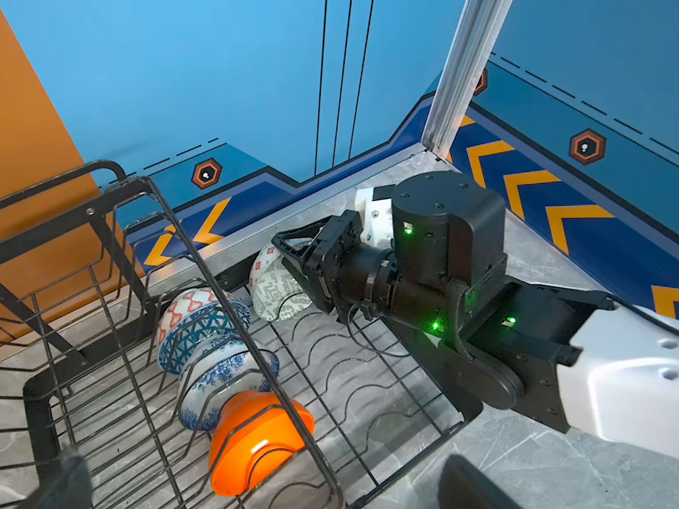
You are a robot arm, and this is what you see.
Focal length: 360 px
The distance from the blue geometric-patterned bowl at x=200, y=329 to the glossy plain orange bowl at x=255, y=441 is 5 in.
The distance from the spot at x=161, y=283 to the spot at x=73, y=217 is 11 in.
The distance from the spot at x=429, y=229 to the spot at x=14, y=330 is 22 in.
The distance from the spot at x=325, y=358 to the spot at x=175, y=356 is 7 in.
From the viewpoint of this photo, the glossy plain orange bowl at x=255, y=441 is 12 in away.
